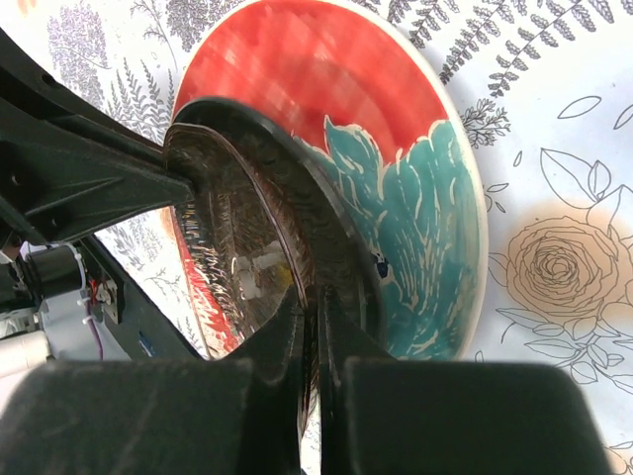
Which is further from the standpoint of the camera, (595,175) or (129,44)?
(129,44)

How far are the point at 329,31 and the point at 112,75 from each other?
10.73 inches

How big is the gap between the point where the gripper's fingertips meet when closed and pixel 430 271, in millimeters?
50

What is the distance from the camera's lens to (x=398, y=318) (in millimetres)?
180

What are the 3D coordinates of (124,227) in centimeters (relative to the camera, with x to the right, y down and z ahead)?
(-20.4, -1.6, 40.9)

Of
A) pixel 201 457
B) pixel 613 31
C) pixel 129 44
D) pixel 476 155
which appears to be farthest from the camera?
pixel 129 44

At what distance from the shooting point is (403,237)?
170mm

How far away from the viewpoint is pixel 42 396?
1.28 inches

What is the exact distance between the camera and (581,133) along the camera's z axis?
0.425 ft

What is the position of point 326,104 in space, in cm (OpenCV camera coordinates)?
(0.5, -6.4, 18.0)

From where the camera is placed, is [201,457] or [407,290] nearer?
[201,457]

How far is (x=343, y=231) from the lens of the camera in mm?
146

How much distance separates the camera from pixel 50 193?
188 mm

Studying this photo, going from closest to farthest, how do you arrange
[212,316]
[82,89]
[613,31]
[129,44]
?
[613,31] → [212,316] → [129,44] → [82,89]

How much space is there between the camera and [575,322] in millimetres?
145

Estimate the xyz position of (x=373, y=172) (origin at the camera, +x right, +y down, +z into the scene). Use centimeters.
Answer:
(2.5, -3.1, 17.3)

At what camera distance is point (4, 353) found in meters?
0.83

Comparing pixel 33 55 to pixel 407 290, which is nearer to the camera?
pixel 407 290

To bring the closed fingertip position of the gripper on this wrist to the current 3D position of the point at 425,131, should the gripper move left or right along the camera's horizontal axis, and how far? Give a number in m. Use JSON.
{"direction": "right", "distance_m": 0.041}

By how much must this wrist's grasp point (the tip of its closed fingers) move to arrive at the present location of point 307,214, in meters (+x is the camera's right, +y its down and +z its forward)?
(-0.002, -0.030, 0.004)

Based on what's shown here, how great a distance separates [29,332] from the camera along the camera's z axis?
0.89m

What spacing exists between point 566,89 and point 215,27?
16.1cm

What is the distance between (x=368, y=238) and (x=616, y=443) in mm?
125

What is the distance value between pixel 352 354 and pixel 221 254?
0.15 m

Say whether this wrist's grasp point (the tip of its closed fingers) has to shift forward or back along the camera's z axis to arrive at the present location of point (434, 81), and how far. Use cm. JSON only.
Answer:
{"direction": "back", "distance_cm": 1.9}

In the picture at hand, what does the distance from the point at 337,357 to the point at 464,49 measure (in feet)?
0.42

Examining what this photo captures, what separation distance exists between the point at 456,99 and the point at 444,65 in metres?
0.01
